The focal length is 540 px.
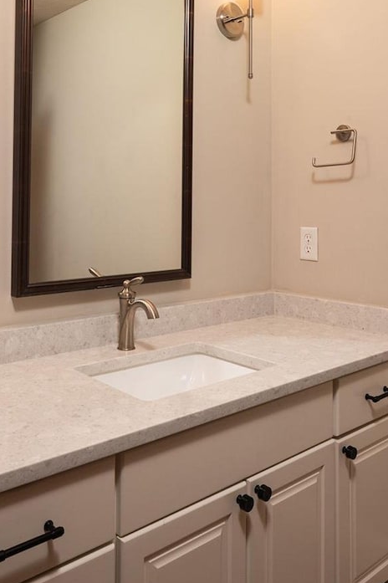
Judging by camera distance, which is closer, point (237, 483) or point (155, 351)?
point (237, 483)

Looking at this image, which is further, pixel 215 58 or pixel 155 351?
pixel 215 58

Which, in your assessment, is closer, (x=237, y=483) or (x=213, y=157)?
(x=237, y=483)

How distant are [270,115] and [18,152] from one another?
3.58ft

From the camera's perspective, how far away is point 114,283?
1583 millimetres

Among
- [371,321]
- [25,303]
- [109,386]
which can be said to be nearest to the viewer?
[109,386]

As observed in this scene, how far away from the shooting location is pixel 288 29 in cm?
198

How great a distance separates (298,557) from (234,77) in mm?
1517

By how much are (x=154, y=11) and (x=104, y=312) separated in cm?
94

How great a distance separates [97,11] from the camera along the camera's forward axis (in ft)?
4.82

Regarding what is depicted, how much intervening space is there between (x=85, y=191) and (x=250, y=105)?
0.82 m

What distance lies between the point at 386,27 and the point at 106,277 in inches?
47.3

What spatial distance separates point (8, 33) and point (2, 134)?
26cm

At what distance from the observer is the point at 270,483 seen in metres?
1.29

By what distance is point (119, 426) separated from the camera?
1.00 m

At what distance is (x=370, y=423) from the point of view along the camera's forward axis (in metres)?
1.60

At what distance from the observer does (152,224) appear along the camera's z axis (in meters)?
1.69

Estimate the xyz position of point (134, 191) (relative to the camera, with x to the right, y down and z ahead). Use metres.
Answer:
(-0.18, -0.31, 1.63)

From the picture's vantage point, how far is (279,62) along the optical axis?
203 centimetres

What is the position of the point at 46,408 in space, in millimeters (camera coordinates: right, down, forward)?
(-290, 228, 1071)

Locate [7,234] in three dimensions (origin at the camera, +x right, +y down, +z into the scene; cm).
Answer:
(-48, -15, 138)

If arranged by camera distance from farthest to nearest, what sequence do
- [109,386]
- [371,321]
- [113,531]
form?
[371,321] → [109,386] → [113,531]

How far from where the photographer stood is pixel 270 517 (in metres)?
1.30
